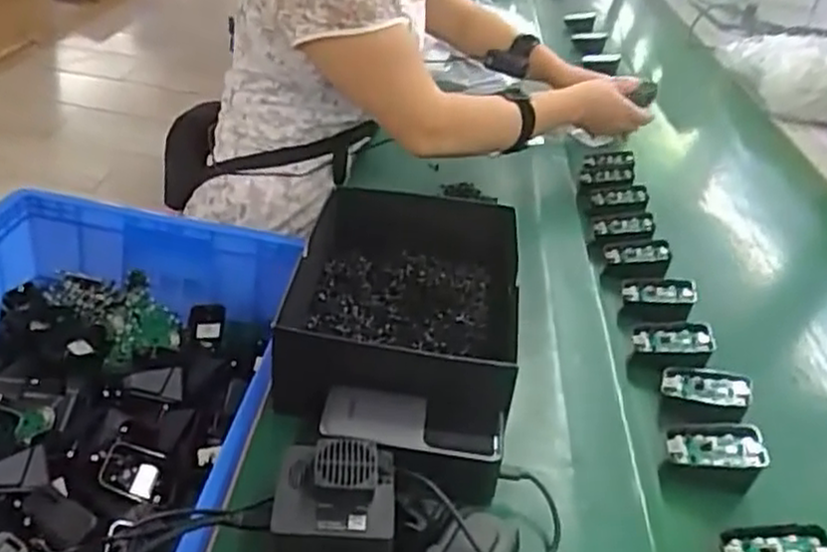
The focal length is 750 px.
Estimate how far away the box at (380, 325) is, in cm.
67.3
